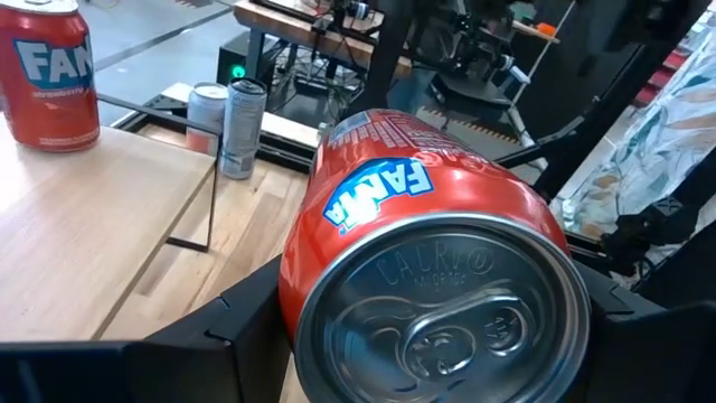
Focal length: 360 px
depth at the point at x=49, y=183 = 29.8 cm.
depth at the point at x=79, y=230 = 27.4 cm.
nearer the camera, the point at x=233, y=142 or the point at x=629, y=190 = The point at x=233, y=142.
which nearer the point at x=40, y=271 vs the point at x=558, y=159 = The point at x=40, y=271.
distance camera to the point at x=341, y=102 = 263.0 cm.
real distance the point at x=629, y=190 to the point at x=233, y=142 = 254.8 cm.
direct distance the point at x=558, y=159–the point at x=40, y=271 = 69.0 cm.
